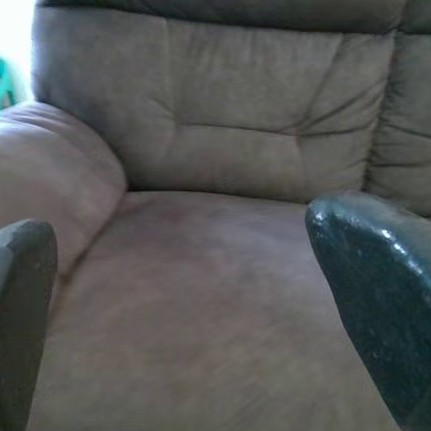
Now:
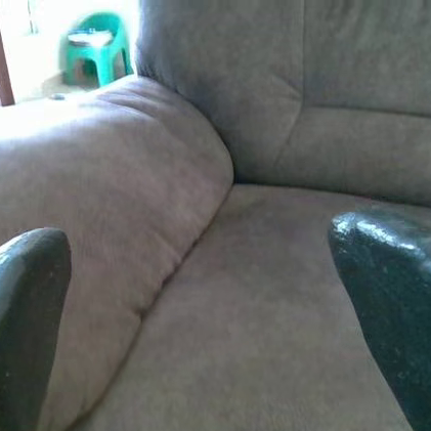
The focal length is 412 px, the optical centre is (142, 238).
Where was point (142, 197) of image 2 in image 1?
[53, 190]
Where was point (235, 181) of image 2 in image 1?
[129, 188]
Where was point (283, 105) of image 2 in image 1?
[160, 124]
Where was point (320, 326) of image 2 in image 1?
[203, 276]
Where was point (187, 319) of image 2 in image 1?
[100, 284]
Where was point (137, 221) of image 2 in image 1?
[52, 208]
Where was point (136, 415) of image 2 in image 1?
[66, 357]
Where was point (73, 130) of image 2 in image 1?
out of view
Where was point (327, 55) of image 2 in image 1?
[190, 85]
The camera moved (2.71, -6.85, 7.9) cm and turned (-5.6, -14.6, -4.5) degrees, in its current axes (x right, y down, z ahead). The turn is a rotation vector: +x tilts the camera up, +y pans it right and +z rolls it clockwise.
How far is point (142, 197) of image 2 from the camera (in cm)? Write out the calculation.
In image 1: (53, 190)
Lens distortion: small
With the camera's turn undone = (53, 190) rotated by (5.6, 14.6, 4.5) degrees = (164, 147)
Parallax in y = 147 − 197 = -50 px
Pixels from centre = 147 − 238 = -91 px
Depth = (focal length × move down − pixels from centre × move ahead) / parallax = (412 × (-6.85) − (-91) × 7.9) / (-50) = (-2822.2 − (-718.9)) / (-50) = -2103.3 / (-50) = 42.1 cm
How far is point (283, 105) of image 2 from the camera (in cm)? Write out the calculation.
In image 1: (160, 124)
Lens distortion: small
With the camera's turn undone = (160, 124) rotated by (5.6, 14.6, 4.5) degrees = (283, 79)
Parallax in y = 79 − 105 = -26 px
Pixels from centre = 79 − 238 = -159 px
Depth = (focal length × move down − pixels from centre × move ahead) / parallax = (412 × (-6.85) − (-159) × 7.9) / (-26) = (-2822.2 − (-1256.1)) / (-26) = -1566.1 / (-26) = 60.2 cm
